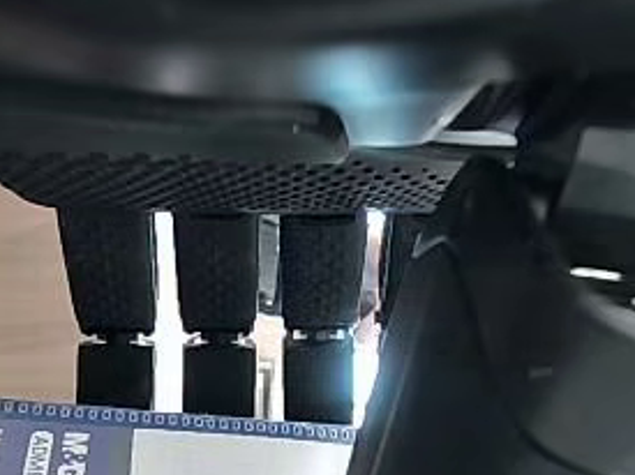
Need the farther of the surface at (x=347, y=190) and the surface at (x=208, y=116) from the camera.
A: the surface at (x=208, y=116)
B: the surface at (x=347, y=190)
B: the surface at (x=347, y=190)

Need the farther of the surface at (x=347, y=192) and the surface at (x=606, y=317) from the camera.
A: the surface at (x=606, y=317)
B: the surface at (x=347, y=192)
B: the surface at (x=347, y=192)

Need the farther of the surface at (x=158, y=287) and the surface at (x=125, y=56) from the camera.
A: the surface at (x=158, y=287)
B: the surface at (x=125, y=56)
A: the surface at (x=158, y=287)

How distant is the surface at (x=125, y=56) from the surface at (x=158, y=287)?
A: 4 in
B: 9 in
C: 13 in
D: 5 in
A: 4 in

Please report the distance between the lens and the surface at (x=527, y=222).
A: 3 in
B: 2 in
B: 2 in

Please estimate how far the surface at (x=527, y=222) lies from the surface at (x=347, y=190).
2 in

